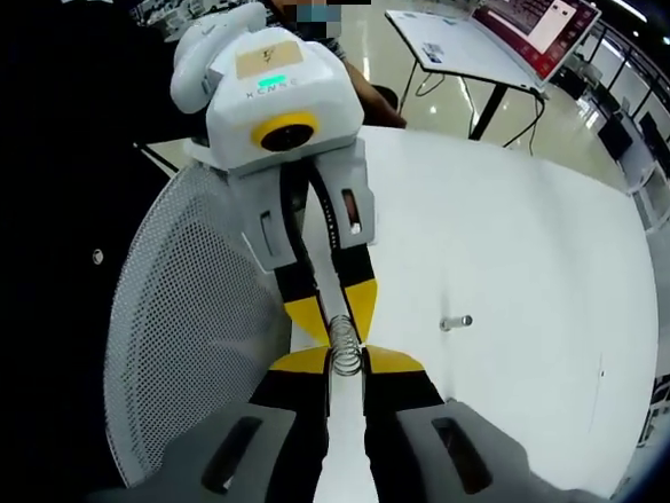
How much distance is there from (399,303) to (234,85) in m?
0.27

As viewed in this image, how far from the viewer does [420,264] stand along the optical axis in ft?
0.97

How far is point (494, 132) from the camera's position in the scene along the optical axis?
1.29m

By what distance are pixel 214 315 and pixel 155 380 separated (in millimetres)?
88

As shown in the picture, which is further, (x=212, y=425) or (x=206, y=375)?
(x=206, y=375)

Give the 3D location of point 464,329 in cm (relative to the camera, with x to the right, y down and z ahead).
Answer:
(16.1, 9.8, 26.2)

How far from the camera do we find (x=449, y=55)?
10.28 inches

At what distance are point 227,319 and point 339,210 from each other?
0.533 ft

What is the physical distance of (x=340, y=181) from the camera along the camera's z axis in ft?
0.45

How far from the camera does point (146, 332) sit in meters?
0.14

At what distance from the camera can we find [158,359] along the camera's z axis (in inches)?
5.67

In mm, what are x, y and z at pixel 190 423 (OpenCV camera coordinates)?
(-140, 168, 159)

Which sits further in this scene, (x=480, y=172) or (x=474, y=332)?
(x=480, y=172)

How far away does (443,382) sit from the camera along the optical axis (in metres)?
0.24

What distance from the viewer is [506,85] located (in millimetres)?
253

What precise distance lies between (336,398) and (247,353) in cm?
11.1

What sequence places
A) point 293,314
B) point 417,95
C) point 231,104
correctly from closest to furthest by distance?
1. point 231,104
2. point 293,314
3. point 417,95
